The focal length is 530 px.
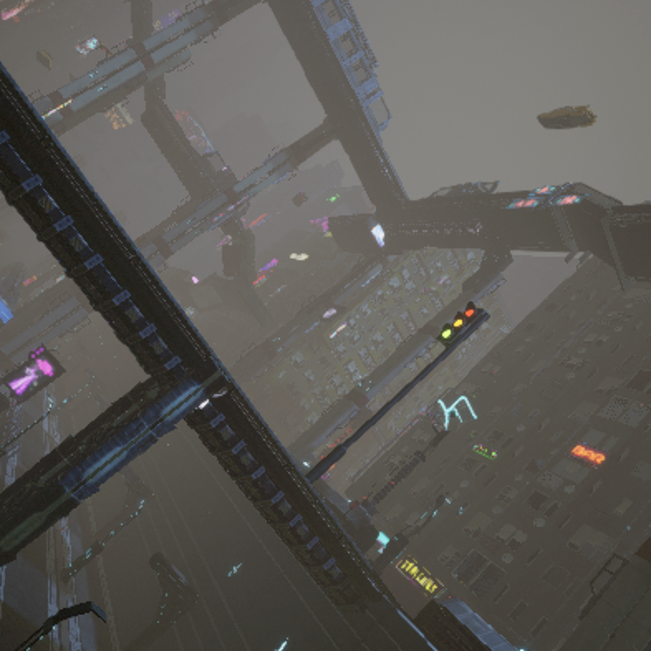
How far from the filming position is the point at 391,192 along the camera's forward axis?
57345mm

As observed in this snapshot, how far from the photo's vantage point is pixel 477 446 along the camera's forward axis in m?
40.8

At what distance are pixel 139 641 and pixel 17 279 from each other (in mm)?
48976

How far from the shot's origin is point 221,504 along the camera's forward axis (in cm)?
3368

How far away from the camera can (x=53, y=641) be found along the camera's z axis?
22.2 meters

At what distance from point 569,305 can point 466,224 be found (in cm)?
1172

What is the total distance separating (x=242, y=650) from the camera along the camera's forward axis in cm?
2404

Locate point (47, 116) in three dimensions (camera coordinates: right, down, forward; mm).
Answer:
(-24776, -18523, 45153)

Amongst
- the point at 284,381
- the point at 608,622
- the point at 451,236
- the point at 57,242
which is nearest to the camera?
the point at 57,242

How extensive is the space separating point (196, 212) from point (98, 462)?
40.4m

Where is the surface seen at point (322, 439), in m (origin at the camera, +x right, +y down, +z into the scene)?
(-0.42, 9.04, 42.21)

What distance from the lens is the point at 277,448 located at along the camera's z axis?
2056 centimetres

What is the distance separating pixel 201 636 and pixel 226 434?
14.0 metres

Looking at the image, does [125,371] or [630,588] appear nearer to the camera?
[630,588]

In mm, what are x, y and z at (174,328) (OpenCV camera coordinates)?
(-4861, 98, 16622)

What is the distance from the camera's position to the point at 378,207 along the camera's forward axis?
2406 inches

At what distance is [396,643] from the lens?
21.1 metres

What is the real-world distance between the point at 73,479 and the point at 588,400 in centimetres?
3766

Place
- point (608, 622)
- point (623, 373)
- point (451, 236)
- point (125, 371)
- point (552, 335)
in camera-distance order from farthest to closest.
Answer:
point (125, 371), point (451, 236), point (552, 335), point (623, 373), point (608, 622)

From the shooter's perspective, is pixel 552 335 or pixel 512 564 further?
pixel 552 335

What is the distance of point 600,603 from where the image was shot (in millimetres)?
23022

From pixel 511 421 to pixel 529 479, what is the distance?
4682 millimetres

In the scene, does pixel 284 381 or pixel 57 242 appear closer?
pixel 57 242
